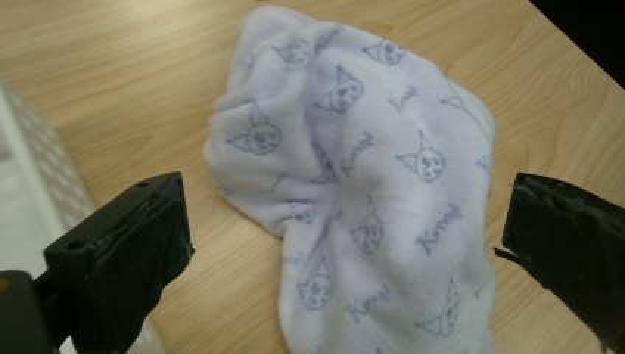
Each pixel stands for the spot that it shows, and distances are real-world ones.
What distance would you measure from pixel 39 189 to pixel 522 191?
16.2 centimetres

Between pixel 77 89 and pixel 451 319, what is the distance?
27.8 cm

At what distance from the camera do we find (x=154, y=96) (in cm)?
23.2

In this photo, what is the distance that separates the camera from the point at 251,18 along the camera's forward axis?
21.4cm

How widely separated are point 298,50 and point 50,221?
13.2 cm

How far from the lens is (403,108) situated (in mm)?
178

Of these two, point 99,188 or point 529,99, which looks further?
point 529,99

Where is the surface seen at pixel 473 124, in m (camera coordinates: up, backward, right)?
(0.028, -0.172, 0.087)

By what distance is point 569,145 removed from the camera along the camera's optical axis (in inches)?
10.92

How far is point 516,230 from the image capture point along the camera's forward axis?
8.4cm

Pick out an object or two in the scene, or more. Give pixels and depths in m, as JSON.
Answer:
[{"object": "cloth", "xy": [369, 177], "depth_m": 0.164}, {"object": "white basket", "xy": [36, 177], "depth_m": 0.122}]

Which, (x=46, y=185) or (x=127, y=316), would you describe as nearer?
(x=127, y=316)

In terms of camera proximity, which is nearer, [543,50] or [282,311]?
[282,311]

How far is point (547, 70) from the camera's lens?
308 millimetres

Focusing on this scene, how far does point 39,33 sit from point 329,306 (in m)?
0.28

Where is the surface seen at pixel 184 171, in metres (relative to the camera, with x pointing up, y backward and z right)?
(0.004, -0.215, -0.086)

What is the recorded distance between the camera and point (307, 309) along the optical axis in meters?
0.18

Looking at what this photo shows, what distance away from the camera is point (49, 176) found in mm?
135
